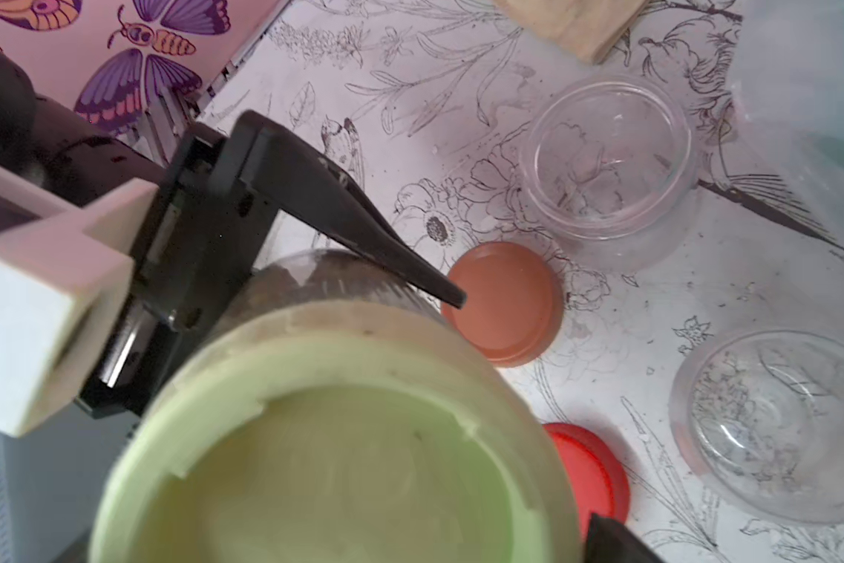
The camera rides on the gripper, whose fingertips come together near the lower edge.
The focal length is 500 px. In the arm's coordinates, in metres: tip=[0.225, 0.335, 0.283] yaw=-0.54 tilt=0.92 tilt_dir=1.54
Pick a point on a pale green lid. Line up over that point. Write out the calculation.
Pale green lid: pixel (336, 547)
Going straight down, the gripper lands at: (353, 553)
Error right in the picture ≈ 0.000 m
Error up in the picture ≈ 0.001 m
Picture right, in the arm's axes = (cos(yaw), sin(yaw)) = (cos(-0.54), sin(-0.54)) = (0.858, -0.514)
Picture up, in the arm's axes = (-sin(yaw), cos(yaw)) = (0.514, 0.858)
Move = error right × picture right + error up × picture up = 0.000 × (0.858, -0.514) + 0.001 × (0.514, 0.858) = (0.001, 0.001) m
Target = tip + move = (0.225, 0.335) + (0.001, 0.001) = (0.226, 0.336) m
Distance to move = √(0.001² + 0.001²) = 0.001 m
Lined up to begin with (within 0.02 m)? 0.001 < 0.02, so yes
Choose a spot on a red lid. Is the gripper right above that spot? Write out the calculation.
Red lid: pixel (588, 478)
Going straight down, the gripper lands at: (353, 553)
Error right in the picture ≈ 0.004 m
Error up in the picture ≈ -0.001 m
Picture right, in the arm's axes = (cos(yaw), sin(yaw)) = (cos(-0.54), sin(-0.54)) = (0.858, -0.514)
Picture up, in the arm's axes = (-sin(yaw), cos(yaw)) = (0.514, 0.858)
Move = error right × picture right + error up × picture up = 0.004 × (0.858, -0.514) + (-0.001) × (0.514, 0.858) = (0.003, -0.003) m
Target = tip + move = (0.225, 0.335) + (0.003, -0.003) = (0.228, 0.332) m
Distance to move = √(0.003² + (-0.003)²) = 0.004 m
Lined up (within 0.02 m)? 0.004 < 0.02, so yes
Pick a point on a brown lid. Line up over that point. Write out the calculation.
Brown lid: pixel (506, 300)
Going straight down, the gripper lands at: (353, 553)
Error right in the picture ≈ -0.036 m, ignoring height (the point only appears right of the landing spot because of the viewpoint)
Error up in the picture ≈ 0.104 m
Picture right, in the arm's axes = (cos(yaw), sin(yaw)) = (cos(-0.54), sin(-0.54)) = (0.858, -0.514)
Picture up, in the arm's axes = (-sin(yaw), cos(yaw)) = (0.514, 0.858)
Move = error right × picture right + error up × picture up = -0.036 × (0.858, -0.514) + 0.104 × (0.514, 0.858) = (0.023, 0.108) m
Target = tip + move = (0.225, 0.335) + (0.023, 0.108) = (0.248, 0.443) m
Distance to move = √(0.023² + 0.108²) = 0.110 m
Lined up to begin with (within 0.02 m)? 0.110 ≥ 0.02, so no
